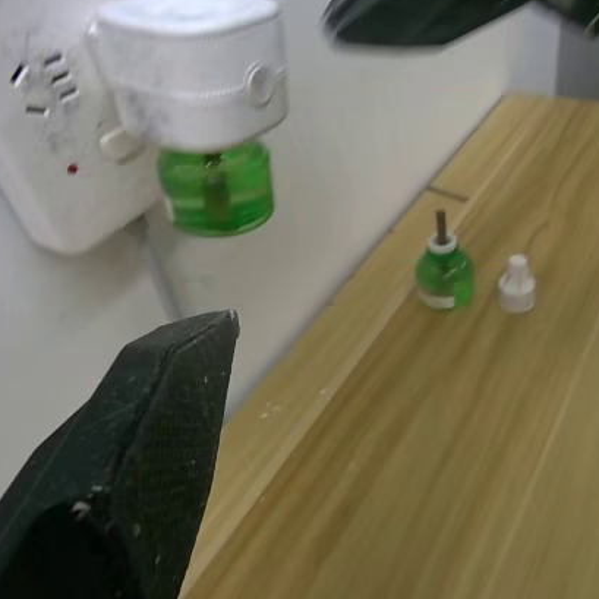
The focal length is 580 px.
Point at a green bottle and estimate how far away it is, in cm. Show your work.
Location: (213, 189)
Endpoints: (167, 196), (271, 184)
Apparent span = sqrt((271 - 167)^2 + (196 - 184)^2) = 105 px
True span: about 3.8 cm
Distance = focal length * true span / apparent span = 580 * 3.8 / 105 = 21.0 cm
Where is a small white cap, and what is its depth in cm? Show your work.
Location: (516, 283)
Endpoints: (516, 254), (516, 312)
Apparent span = 312 - 254 = 58 px
True span: about 4.3 cm
Distance = focal length * true span / apparent span = 580 * 4.3 / 58 = 43.0 cm
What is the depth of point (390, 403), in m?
0.377
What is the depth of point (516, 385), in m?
0.371
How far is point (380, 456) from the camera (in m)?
0.350
